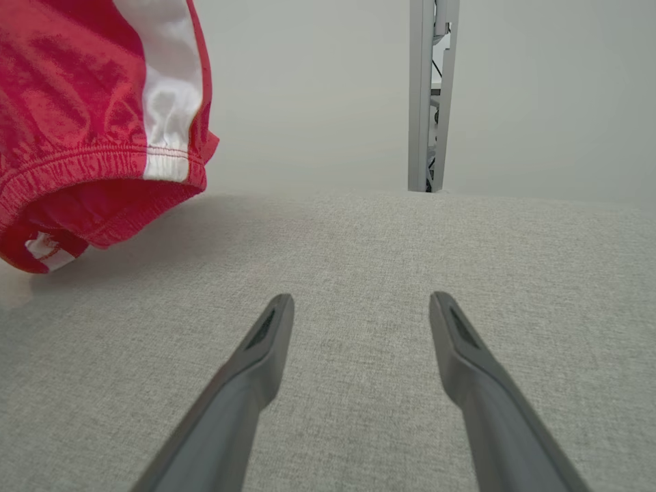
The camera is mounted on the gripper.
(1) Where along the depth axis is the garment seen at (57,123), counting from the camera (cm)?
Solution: 18.9
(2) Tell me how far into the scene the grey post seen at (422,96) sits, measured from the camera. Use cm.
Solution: 56.3
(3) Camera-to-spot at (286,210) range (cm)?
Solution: 33.2
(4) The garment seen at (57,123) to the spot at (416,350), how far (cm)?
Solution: 22.3
